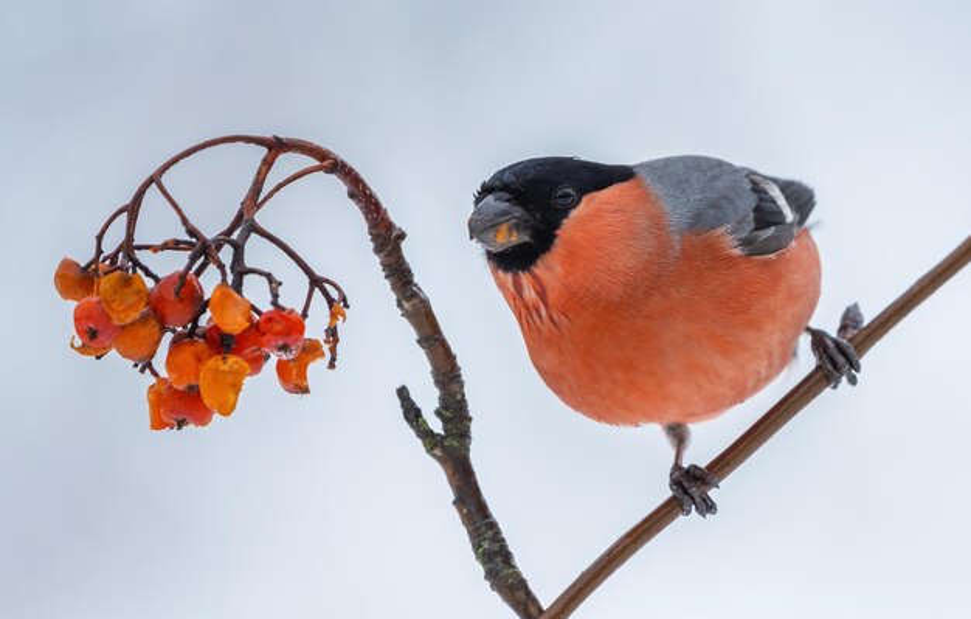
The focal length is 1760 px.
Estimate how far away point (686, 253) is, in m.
0.51
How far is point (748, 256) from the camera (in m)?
0.52
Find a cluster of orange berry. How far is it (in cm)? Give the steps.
Position in the image: (191, 345)
Edges: (58, 292), (306, 373)
Apparent size = √((306 − 58)² + (373 − 292)²) = 261 px
Real size ≈ 5.6 cm
Distance from the camera = focal length × real size ÷ apparent size = 1760 × 5.6 ÷ 261 = 37.8 cm
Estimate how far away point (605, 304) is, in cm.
49.5
